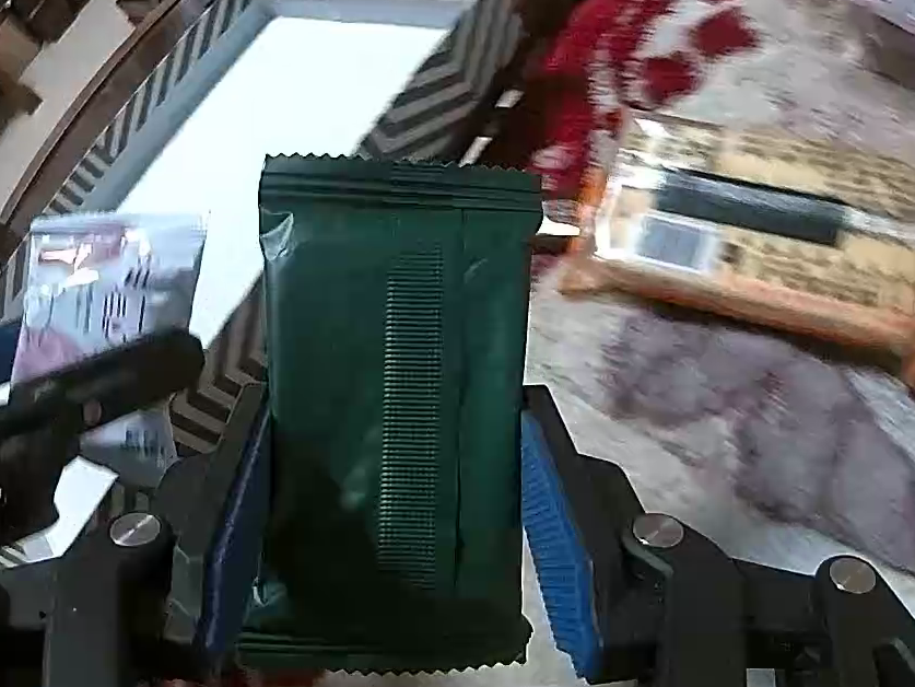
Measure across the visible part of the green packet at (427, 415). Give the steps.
Actual size ≈ 4.3 cm
Edges: (271, 412), (518, 418)
Size in pixels = √((518 - 271)² + (418 - 412)²) = 247 px
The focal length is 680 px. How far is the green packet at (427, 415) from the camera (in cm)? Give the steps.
Depth = focal length · actual size / size in pixels = 680 · 4.3 / 247 = 11.8 cm
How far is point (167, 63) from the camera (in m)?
0.40
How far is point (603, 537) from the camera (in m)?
0.08
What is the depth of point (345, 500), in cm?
10.9
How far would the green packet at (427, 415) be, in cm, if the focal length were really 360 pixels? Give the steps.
Depth = focal length · actual size / size in pixels = 360 · 4.3 / 247 = 6.3 cm
